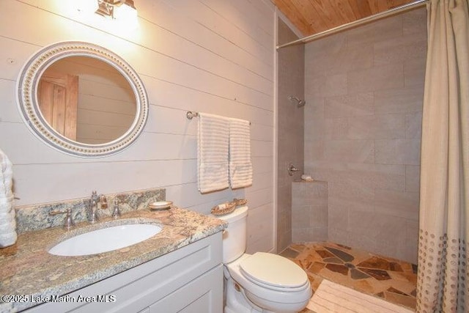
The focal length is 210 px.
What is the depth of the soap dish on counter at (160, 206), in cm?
118.0
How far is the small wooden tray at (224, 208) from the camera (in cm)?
148.4
